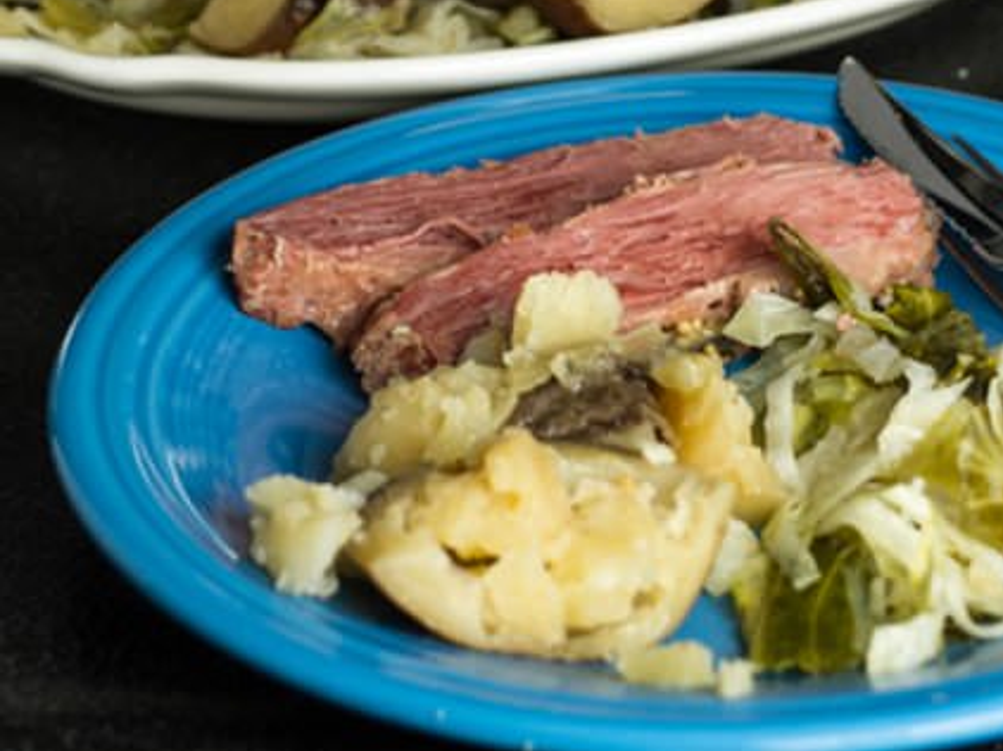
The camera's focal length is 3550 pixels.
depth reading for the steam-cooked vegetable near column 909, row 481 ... 27 inches
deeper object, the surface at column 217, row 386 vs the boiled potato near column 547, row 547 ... the surface at column 217, row 386
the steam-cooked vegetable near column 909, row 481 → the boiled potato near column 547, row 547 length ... 3 inches
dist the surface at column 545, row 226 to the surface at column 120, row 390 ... 4 inches
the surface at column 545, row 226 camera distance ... 30 inches
